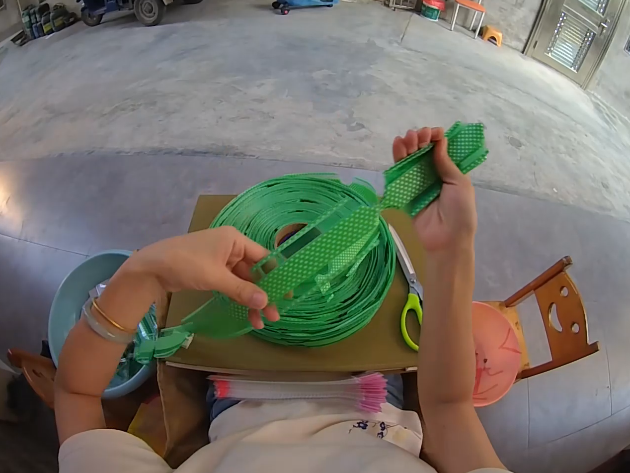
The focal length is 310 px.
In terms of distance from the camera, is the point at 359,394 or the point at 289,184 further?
the point at 289,184

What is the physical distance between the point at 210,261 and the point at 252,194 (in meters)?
0.32

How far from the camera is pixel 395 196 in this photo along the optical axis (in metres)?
0.27

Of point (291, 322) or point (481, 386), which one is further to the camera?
point (481, 386)

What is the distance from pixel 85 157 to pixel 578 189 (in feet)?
9.92

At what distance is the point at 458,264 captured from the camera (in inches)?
10.15

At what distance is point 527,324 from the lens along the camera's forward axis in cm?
99.2

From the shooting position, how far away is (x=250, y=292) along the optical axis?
0.25 m

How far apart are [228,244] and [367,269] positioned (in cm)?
26.7

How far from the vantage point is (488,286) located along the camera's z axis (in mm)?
1060

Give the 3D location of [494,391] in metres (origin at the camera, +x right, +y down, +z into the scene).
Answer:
(0.406, 0.353, 0.538)

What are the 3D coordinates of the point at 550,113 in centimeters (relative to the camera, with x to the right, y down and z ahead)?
(207.9, -107.1, 193.3)

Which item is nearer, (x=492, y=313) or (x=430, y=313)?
(x=430, y=313)

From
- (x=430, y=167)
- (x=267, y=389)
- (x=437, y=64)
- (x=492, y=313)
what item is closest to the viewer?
(x=430, y=167)

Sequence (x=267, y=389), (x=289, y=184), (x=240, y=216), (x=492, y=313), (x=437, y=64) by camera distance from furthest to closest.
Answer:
(x=437, y=64), (x=492, y=313), (x=289, y=184), (x=240, y=216), (x=267, y=389)

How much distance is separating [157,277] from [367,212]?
189 millimetres

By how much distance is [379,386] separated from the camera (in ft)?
1.32

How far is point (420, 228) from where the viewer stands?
26.7cm

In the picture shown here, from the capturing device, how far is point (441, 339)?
0.932 feet

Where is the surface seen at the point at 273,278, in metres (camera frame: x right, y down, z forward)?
(-0.036, 0.037, 0.265)

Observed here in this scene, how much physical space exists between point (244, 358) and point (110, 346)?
8.92 inches

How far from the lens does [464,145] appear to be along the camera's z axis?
0.886 feet

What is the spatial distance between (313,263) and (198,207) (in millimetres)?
426
